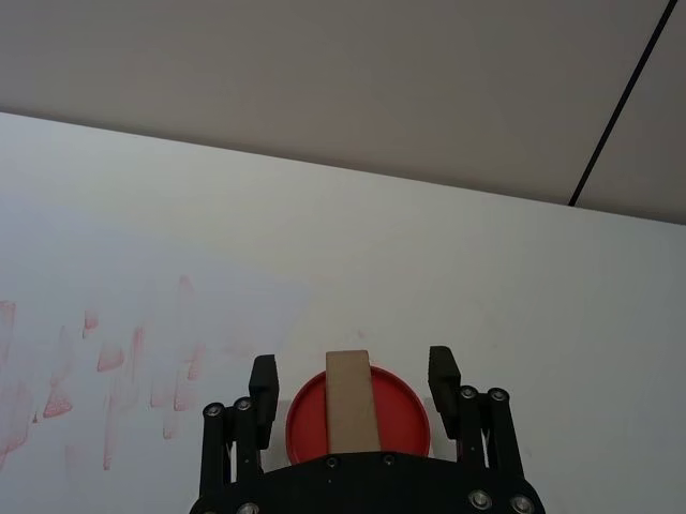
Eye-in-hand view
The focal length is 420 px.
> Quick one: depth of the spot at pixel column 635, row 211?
I'd say 0.334 meters.
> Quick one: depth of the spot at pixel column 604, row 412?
I'd say 0.219 meters.
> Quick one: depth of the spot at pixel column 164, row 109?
I'd say 0.380 meters.
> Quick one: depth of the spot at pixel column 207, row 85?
I'd say 0.352 meters.
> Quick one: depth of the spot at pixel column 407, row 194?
I'd say 0.339 meters.
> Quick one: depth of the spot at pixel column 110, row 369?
I'd say 0.220 meters.
